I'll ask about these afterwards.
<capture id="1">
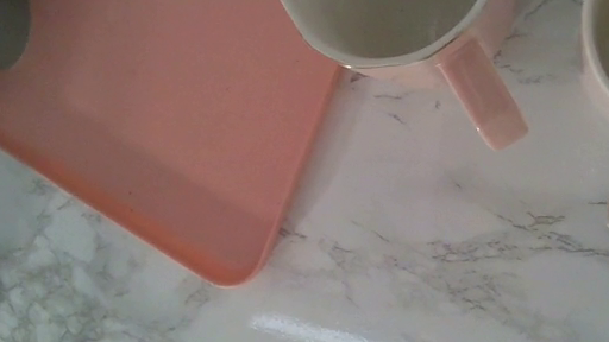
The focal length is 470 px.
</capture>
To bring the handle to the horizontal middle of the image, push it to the left.
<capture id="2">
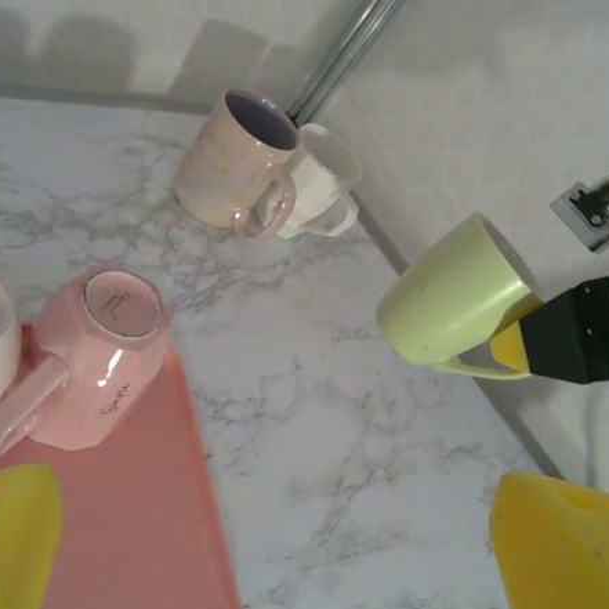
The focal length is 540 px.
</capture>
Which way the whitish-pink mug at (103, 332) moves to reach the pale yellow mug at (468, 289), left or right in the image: right.
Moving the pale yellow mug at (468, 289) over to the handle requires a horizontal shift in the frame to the left.
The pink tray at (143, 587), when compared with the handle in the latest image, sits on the right.
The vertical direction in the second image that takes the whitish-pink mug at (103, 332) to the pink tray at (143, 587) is down.
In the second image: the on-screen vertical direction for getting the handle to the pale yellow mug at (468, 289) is up
